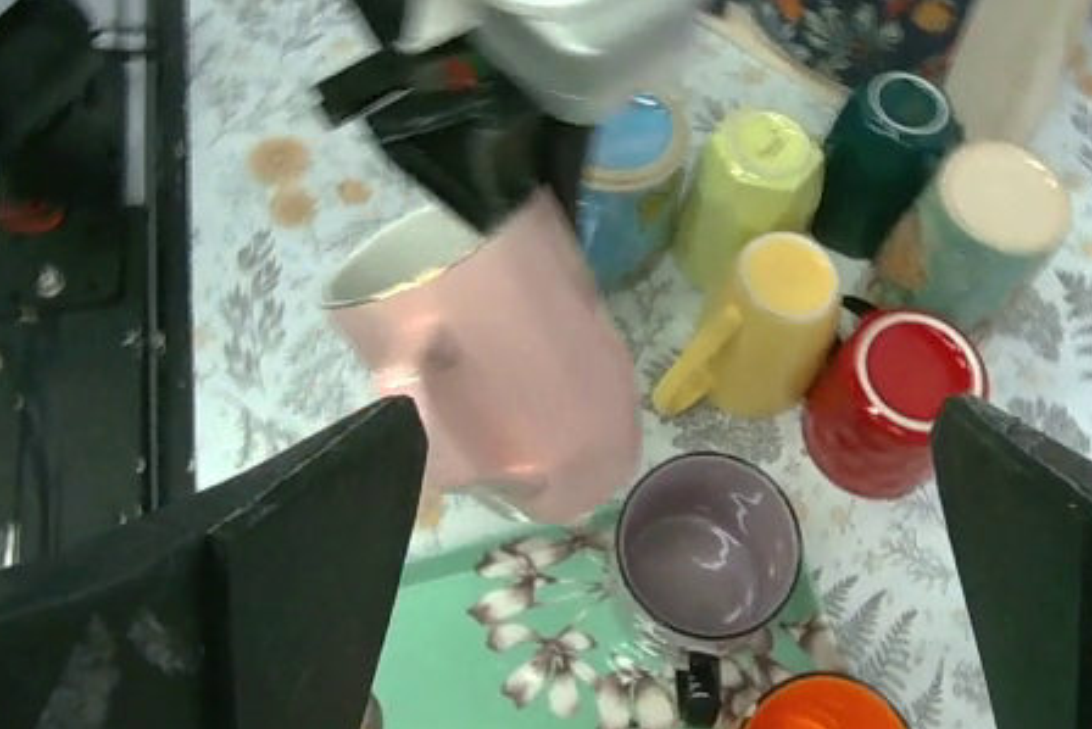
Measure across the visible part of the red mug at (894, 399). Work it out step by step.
Actual size ≈ 11.2 cm
Edge pixels: (856, 492), (930, 314)
Size in pixels = sqrt((930 - 856)^2 + (492 - 314)^2) = 193 px
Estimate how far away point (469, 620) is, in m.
0.497
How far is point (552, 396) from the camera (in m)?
0.312
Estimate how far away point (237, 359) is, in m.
0.553
